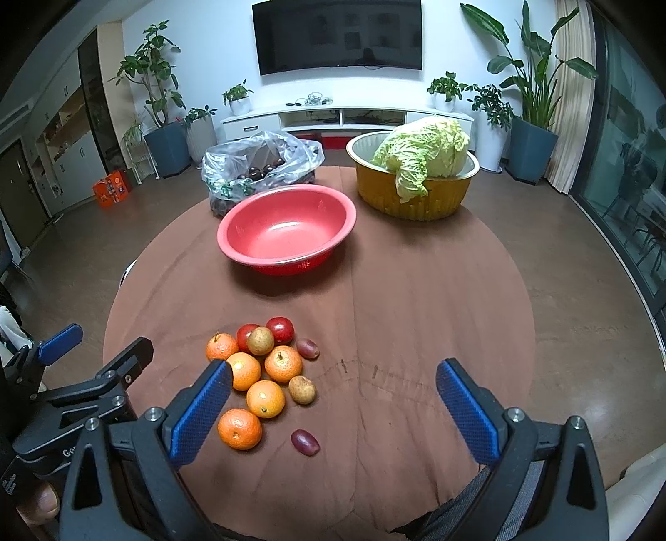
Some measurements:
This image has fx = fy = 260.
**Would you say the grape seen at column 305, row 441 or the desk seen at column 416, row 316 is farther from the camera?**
Comparing the desk seen at column 416, row 316 and the grape seen at column 305, row 441, the more distant object is the desk.

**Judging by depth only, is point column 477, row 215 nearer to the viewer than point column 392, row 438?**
nope

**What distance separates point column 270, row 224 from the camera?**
Along the camera's viewing axis, point column 270, row 224 is 16.1 inches out.

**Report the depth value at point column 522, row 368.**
The estimated depth of point column 522, row 368 from the camera is 8.9 inches.

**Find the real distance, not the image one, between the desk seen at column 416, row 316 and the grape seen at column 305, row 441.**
The vector from the desk seen at column 416, row 316 to the grape seen at column 305, row 441 has a length of 7.2 inches.

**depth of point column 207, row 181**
The distance between the lens and point column 207, row 181 is 15.9 inches.

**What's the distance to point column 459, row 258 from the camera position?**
The distance from the camera to point column 459, row 258 is 13.8 inches.

